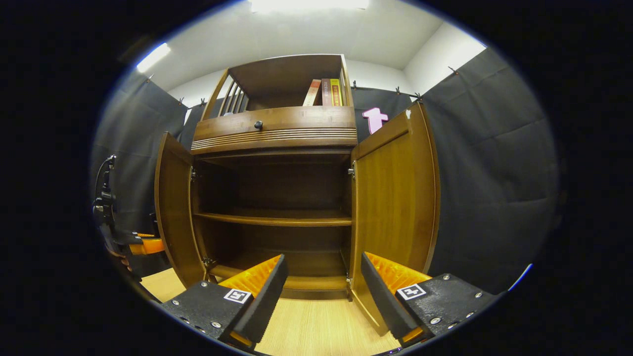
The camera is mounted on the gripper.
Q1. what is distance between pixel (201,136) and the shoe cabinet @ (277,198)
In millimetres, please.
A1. 531

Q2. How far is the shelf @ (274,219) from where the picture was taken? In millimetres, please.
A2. 487

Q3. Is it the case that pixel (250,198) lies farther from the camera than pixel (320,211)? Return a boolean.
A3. True

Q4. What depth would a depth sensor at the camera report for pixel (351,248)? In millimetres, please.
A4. 445

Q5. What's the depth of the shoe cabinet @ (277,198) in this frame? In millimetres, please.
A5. 838

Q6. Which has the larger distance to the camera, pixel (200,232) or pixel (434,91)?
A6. pixel (434,91)

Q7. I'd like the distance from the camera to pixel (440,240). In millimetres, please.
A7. 743

